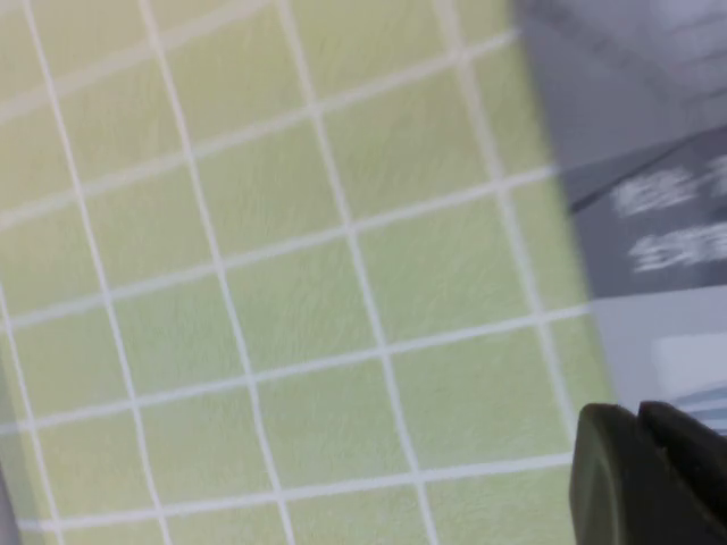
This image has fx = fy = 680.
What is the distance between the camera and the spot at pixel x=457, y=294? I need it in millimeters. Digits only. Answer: 219
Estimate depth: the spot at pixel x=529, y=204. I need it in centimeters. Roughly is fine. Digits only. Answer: 21
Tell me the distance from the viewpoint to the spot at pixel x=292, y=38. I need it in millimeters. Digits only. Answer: 240
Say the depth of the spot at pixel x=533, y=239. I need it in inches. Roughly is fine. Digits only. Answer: 8
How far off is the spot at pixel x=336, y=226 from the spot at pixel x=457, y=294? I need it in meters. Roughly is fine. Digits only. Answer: 0.05
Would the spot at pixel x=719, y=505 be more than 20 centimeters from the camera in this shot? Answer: No
